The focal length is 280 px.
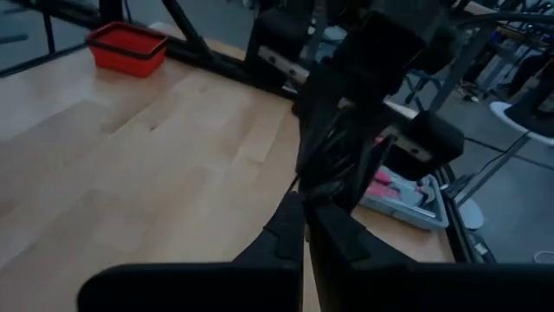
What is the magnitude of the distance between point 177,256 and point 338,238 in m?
0.27

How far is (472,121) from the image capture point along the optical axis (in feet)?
9.55

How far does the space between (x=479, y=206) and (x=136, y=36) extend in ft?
7.13

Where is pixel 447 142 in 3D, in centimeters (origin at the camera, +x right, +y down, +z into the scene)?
(12.8, -1.1, 21.5)

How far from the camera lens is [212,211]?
0.34 metres

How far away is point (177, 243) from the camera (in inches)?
11.93

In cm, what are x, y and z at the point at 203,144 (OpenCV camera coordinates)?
(-11.6, -2.0, 43.3)

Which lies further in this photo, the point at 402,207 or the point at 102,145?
the point at 402,207

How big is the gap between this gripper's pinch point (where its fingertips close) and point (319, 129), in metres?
0.10

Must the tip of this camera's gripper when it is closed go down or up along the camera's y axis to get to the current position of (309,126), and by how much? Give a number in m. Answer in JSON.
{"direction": "up", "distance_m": 0.041}

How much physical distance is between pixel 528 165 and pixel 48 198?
3.37m

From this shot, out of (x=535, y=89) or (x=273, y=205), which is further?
(x=535, y=89)

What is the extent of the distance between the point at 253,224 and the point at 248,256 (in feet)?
0.97

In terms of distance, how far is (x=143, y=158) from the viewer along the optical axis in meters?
0.38

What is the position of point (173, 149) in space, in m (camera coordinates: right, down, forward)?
(-0.153, -0.011, 0.407)

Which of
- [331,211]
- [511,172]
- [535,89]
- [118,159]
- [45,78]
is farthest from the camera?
[511,172]

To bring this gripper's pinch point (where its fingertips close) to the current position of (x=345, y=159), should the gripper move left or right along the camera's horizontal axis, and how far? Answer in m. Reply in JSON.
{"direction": "right", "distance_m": 0.027}

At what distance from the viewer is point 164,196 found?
344 millimetres

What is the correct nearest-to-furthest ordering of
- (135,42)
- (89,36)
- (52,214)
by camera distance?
1. (52,214)
2. (89,36)
3. (135,42)

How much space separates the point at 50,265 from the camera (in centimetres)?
25.4

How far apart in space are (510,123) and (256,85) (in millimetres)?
1414

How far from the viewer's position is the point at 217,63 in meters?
0.61

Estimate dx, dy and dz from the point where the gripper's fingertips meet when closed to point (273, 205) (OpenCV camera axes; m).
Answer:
(-0.019, 0.046, 0.269)

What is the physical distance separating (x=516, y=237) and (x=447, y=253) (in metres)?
1.86

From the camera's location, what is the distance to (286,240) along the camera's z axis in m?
0.07

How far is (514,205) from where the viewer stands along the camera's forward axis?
2001 millimetres

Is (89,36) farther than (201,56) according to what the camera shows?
No
